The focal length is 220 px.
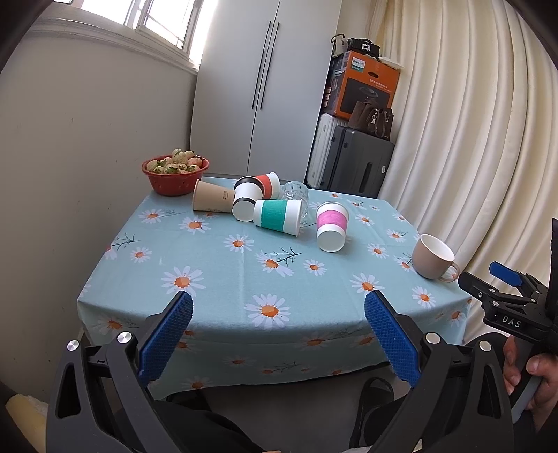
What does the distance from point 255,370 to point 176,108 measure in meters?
1.489

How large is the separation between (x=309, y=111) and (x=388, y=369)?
1760mm

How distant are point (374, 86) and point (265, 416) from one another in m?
1.884

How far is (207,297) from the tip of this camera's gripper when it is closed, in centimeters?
18.8

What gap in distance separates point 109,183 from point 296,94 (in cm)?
145.3

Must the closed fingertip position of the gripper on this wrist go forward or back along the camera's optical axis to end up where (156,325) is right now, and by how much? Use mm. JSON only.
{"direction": "back", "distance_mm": 56}

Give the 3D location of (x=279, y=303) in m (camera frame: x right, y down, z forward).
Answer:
(-0.001, 0.100, 0.299)

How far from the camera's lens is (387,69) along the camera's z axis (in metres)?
1.098

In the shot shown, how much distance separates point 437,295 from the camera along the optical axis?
1.175ft

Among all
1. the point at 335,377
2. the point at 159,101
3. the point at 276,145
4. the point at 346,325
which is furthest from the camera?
the point at 276,145

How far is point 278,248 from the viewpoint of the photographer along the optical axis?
1.337 feet

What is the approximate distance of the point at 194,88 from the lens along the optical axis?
1.347m

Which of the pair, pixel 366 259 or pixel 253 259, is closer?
pixel 253 259

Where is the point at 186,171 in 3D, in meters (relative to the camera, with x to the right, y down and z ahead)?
(-0.239, -0.157, 0.497)

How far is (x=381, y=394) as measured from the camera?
1.566ft

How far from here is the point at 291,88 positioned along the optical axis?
4.628 feet

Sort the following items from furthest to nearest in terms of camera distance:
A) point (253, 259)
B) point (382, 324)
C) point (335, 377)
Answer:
point (335, 377) → point (253, 259) → point (382, 324)

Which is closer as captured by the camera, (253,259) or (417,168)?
(253,259)

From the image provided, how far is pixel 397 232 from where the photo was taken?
1.867 feet

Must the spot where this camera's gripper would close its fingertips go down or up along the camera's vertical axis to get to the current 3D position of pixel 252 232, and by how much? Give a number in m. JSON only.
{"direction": "up", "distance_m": 0.036}

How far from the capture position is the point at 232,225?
44.4 centimetres

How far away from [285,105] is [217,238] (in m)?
1.499

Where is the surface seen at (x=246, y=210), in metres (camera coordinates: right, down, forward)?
(-0.071, -0.047, 0.445)

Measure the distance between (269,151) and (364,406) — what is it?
175.6cm

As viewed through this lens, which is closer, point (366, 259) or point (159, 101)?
point (366, 259)

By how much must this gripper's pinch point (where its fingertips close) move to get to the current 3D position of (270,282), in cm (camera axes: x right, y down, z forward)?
(-1.5, 4.1, 20.1)

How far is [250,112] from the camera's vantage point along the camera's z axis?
1491mm
